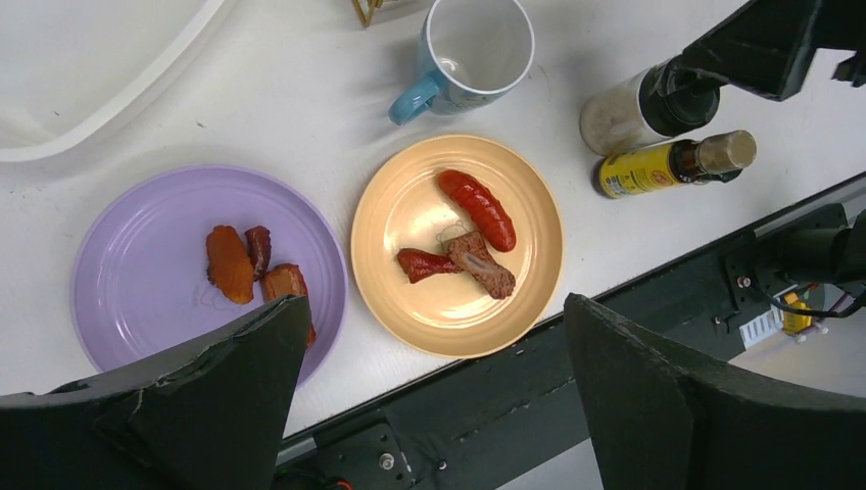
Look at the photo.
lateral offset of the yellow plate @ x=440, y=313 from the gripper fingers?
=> 0.2 centimeters right
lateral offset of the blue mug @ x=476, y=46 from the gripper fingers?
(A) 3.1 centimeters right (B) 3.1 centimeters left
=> (A)
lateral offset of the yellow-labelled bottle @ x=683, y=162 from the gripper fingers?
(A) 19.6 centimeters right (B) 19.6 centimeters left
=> (A)
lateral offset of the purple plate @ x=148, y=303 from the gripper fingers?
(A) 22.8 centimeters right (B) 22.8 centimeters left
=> (B)
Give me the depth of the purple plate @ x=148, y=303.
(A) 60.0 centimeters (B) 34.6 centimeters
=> (B)
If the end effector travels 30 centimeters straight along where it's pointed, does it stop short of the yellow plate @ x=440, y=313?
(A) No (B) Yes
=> (A)
